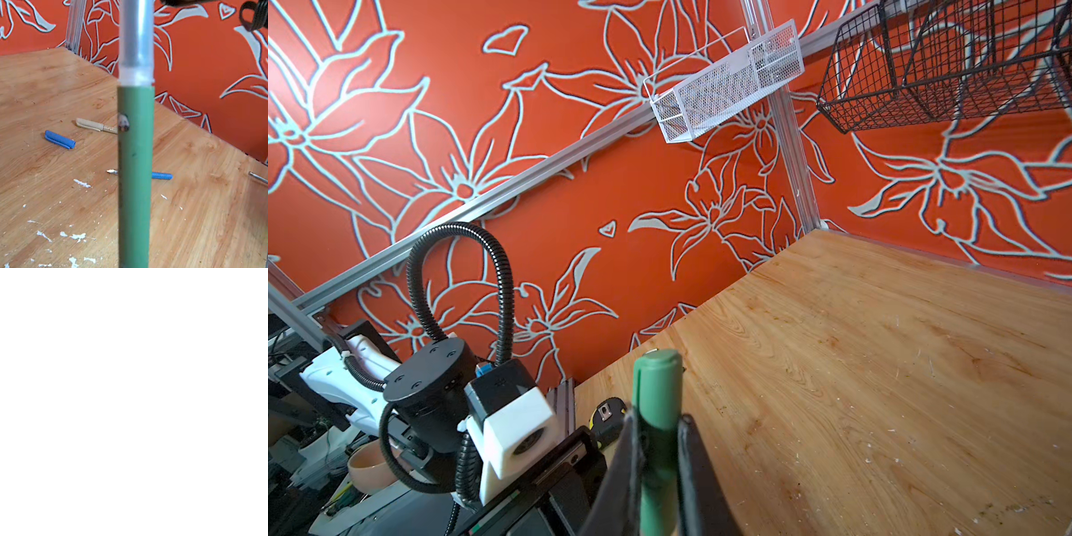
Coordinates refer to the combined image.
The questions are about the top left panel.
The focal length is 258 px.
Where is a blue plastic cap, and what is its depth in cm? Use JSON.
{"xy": [59, 140], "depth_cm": 46.2}
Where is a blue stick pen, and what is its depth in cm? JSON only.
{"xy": [161, 176], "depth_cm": 47.2}
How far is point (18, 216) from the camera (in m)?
0.336
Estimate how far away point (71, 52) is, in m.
0.815
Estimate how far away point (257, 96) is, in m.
0.669
